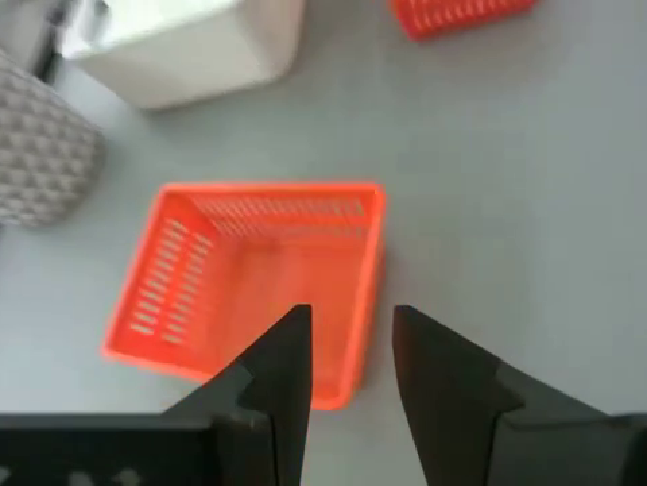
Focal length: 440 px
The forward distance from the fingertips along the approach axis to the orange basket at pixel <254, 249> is nineteen centimetres.
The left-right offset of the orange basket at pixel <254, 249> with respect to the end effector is five centimetres to the left.
